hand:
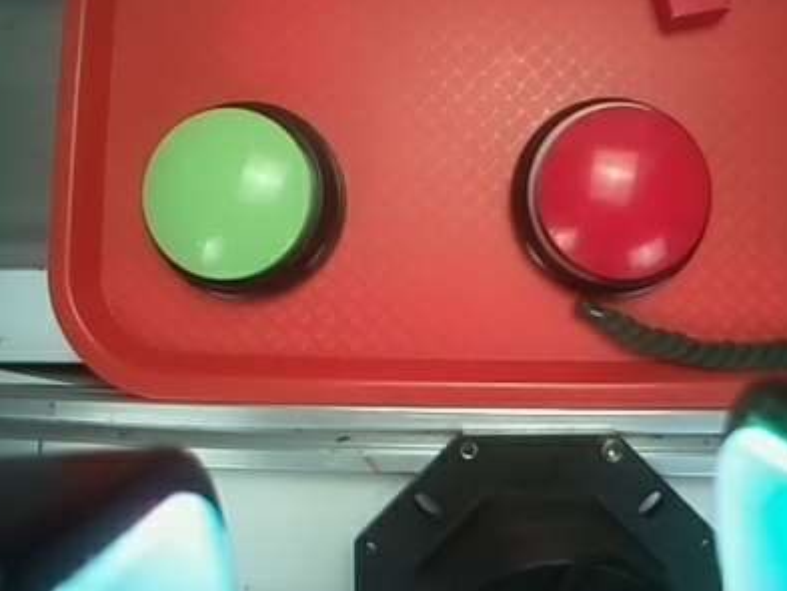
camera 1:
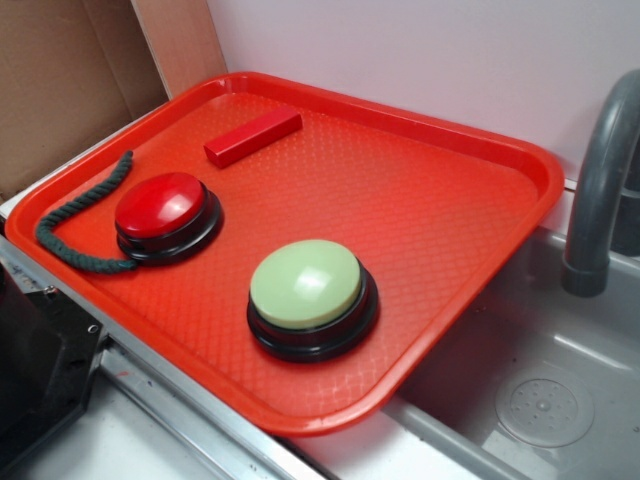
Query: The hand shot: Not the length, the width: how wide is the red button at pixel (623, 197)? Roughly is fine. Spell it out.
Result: eight centimetres
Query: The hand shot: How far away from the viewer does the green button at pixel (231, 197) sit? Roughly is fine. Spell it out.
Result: twenty-six centimetres
